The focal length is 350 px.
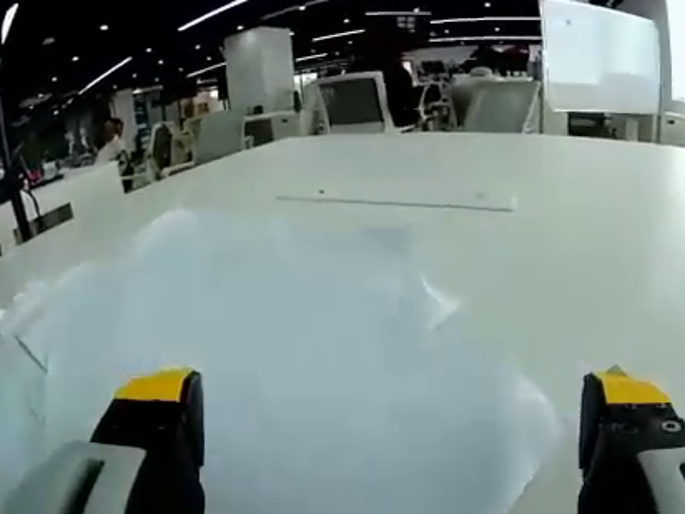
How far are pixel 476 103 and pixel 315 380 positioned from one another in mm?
1229

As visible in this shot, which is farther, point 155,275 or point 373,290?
point 155,275

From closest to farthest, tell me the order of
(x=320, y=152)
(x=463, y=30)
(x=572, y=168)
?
(x=572, y=168) < (x=320, y=152) < (x=463, y=30)

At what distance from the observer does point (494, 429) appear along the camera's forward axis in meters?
0.115

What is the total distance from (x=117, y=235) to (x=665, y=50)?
490.3 cm

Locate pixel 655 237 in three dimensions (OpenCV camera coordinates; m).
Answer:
(0.272, -0.010, 0.215)

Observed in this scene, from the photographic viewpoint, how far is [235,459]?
0.118 metres

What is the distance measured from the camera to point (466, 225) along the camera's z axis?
0.299 metres

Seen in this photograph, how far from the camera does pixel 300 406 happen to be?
0.142 m

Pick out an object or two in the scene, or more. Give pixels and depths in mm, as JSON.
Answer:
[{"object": "long thin strip", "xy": [394, 202], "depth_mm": 377}, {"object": "papers", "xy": [275, 350], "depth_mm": 179}, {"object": "whiteboard", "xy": [602, 57], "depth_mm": 1207}]

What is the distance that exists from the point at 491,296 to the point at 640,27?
219.8 cm

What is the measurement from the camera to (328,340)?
18.2 cm

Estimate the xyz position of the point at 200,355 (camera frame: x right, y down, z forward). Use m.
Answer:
(-0.080, 0.056, 0.179)

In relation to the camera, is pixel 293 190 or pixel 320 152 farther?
pixel 320 152

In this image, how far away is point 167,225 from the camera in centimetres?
40.4

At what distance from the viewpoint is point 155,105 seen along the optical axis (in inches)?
184.48

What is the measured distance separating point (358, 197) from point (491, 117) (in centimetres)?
83.6

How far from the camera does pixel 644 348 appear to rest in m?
0.124
